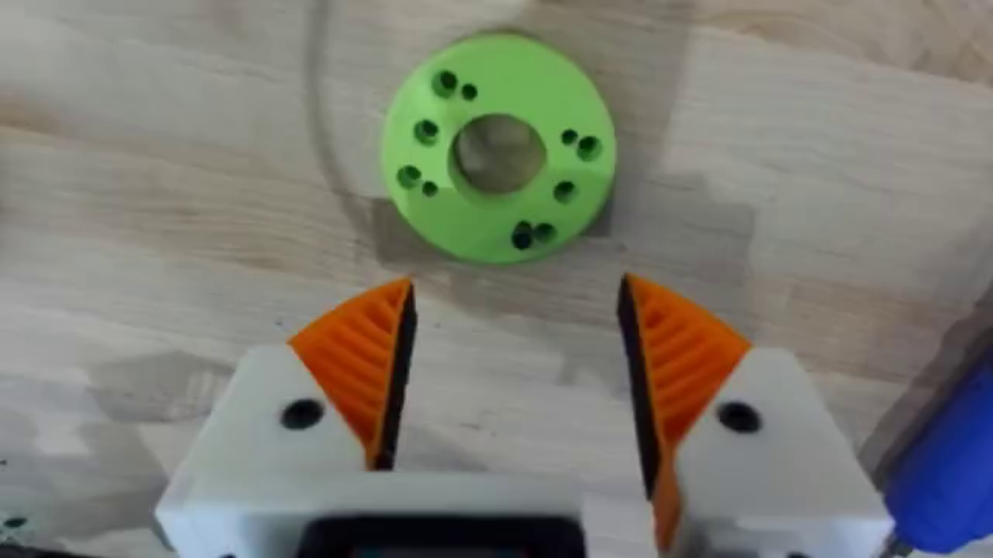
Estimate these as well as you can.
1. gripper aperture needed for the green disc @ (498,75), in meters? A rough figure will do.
0.09
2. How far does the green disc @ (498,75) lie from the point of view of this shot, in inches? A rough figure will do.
8
